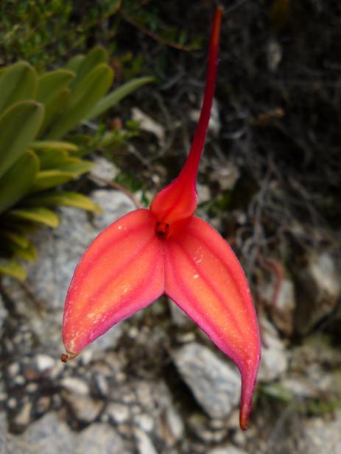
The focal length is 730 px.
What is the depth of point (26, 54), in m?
0.336
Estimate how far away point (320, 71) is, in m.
0.460
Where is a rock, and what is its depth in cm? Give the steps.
Pixel: (209, 379)
Endpoints: (183, 346), (232, 409)
Size in pixels = sqrt((232 - 183)^2 + (409 - 346)^2) = 80 px
Real size: about 4.2 cm
Depth = focal length * real size / size in pixels = 730 * 4.2 / 80 = 38.3 cm
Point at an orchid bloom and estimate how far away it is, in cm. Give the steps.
Pixel: (168, 267)
Endpoints: (218, 8), (241, 426)
Size in pixels = sqrt((241 - 218)^2 + (426 - 8)^2) = 419 px
Real size: about 13.6 cm
Depth = focal length * real size / size in pixels = 730 * 13.6 / 419 = 23.7 cm
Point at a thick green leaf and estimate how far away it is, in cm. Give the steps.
Pixel: (64, 201)
Endpoints: (26, 199), (99, 205)
Size in pixels = sqrt((99 - 26)^2 + (205 - 199)^2) = 73 px
Real size: about 3.4 cm
Depth = focal length * real size / size in pixels = 730 * 3.4 / 73 = 34.0 cm
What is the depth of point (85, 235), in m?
0.365
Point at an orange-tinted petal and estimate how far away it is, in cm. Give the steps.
Pixel: (215, 297)
Endpoints: (183, 224), (246, 424)
Size in pixels = sqrt((246 - 183)^2 + (424 - 224)^2) = 210 px
Real size: about 6.9 cm
Depth = focal length * real size / size in pixels = 730 * 6.9 / 210 = 24.0 cm
